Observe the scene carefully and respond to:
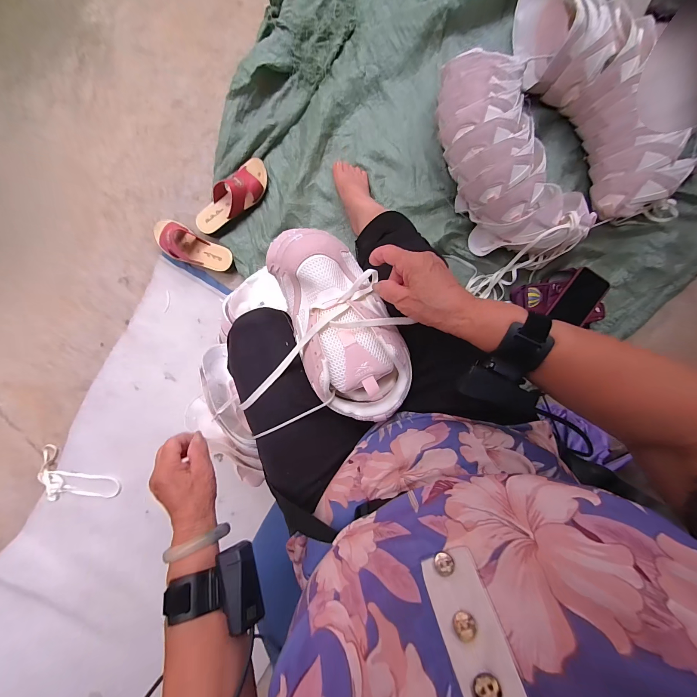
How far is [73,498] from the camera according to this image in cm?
84.2

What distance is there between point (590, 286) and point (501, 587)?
2.465 ft

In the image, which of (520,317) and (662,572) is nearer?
(662,572)

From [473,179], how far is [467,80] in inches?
7.22

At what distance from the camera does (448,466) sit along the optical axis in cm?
29.6

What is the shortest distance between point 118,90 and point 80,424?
2.949 ft

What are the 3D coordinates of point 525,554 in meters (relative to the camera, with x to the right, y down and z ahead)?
(0.107, 0.124, 0.178)

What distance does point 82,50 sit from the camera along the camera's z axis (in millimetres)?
780

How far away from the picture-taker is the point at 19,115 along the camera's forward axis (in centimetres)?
79.4

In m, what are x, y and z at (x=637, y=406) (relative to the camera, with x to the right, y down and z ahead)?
(0.225, 0.045, 0.229)

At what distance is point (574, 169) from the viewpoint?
2.295ft

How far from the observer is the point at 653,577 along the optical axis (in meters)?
0.150

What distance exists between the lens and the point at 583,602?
0.501 feet

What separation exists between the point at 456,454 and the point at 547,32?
0.944 metres

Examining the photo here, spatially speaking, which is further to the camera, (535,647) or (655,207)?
(655,207)

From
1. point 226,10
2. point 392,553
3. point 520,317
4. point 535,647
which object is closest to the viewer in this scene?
point 535,647

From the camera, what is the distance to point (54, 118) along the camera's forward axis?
783 mm

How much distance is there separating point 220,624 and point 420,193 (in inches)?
33.08

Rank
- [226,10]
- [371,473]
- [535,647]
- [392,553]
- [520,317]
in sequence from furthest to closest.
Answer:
1. [226,10]
2. [371,473]
3. [520,317]
4. [392,553]
5. [535,647]

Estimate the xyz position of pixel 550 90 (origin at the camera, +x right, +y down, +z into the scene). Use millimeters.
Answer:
(442, -562, 644)

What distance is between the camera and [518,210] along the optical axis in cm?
61.7

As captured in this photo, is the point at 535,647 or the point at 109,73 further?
the point at 109,73

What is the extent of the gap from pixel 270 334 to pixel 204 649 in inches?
12.42
